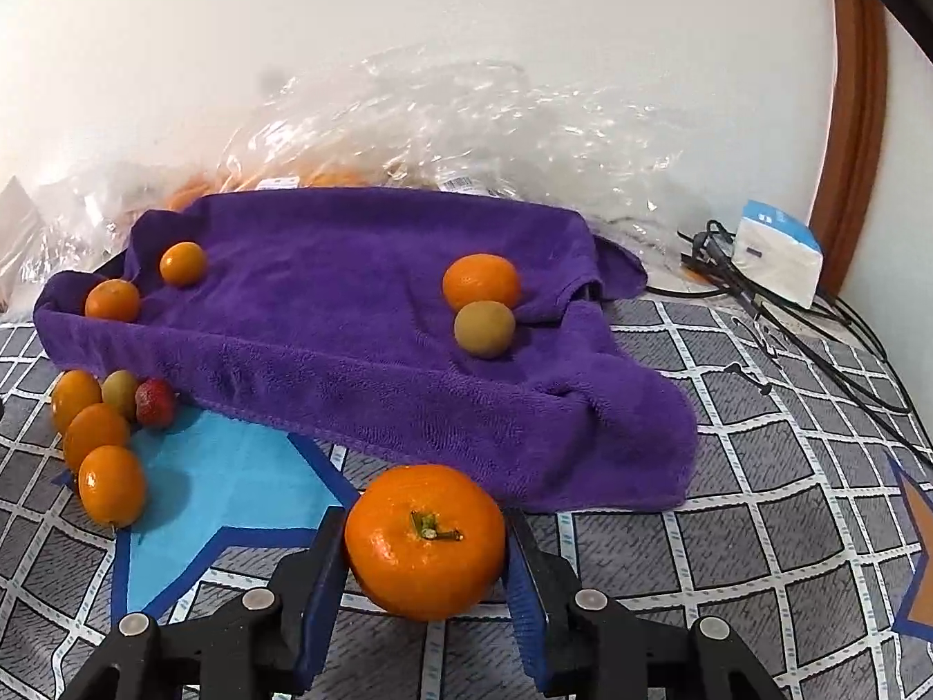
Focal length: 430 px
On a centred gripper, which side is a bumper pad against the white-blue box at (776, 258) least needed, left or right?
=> left
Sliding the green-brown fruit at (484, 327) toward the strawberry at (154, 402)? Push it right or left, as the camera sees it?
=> left
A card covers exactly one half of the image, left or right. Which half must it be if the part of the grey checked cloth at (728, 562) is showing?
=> left
